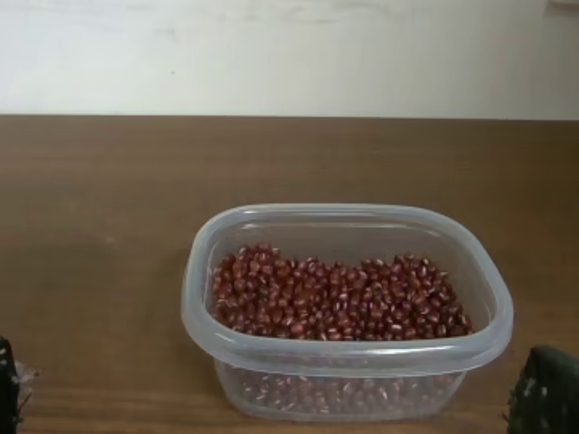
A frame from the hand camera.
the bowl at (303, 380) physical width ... 15.6 cm.
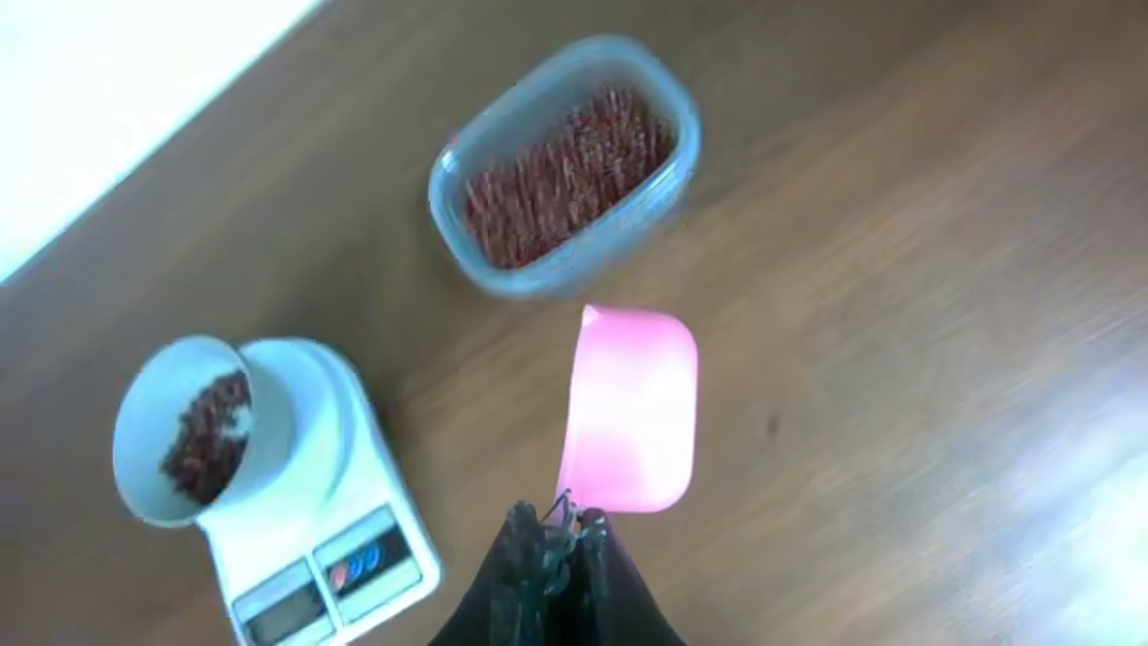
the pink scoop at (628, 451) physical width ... 2.4 cm.
